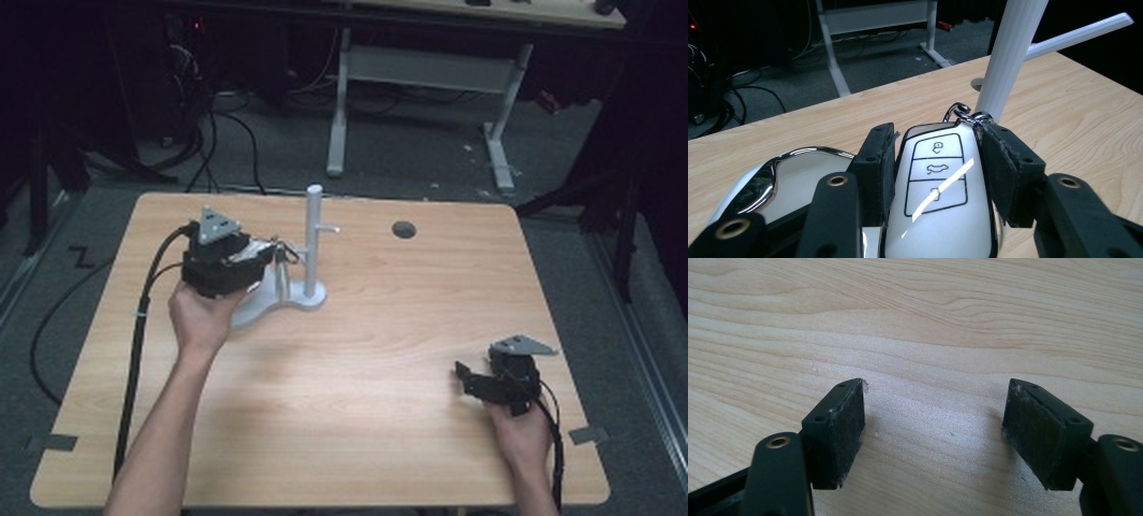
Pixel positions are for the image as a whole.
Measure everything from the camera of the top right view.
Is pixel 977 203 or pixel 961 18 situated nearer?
pixel 977 203

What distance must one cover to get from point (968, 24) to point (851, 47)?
1.225 metres

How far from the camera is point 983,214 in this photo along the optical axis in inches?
3.15

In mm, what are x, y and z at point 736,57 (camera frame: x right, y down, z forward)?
(-1251, -501, 1614)

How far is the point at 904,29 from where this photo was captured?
6.844 ft

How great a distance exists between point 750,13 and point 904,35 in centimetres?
115.8

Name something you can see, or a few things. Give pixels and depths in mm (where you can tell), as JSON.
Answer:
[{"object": "white car key fob", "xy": [937, 188], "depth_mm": 89}, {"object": "thin white peg", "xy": [1080, 35], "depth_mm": 126}, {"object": "white upright post", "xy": [1011, 55], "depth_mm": 136}, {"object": "small metal ring", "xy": [961, 113]}]

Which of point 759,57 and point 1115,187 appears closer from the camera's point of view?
point 1115,187

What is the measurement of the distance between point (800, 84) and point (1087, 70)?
5.155 feet

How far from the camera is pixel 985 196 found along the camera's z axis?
0.277ft

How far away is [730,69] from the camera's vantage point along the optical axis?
157.0 cm

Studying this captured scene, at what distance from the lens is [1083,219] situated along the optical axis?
0.054 metres

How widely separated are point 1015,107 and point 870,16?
4.600 feet

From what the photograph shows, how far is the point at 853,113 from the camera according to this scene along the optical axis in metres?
0.381

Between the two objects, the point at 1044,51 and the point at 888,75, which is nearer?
the point at 1044,51

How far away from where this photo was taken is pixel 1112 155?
334 millimetres

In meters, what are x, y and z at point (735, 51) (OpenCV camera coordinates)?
(-1.227, -0.525, 1.574)

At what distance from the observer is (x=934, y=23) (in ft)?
5.717
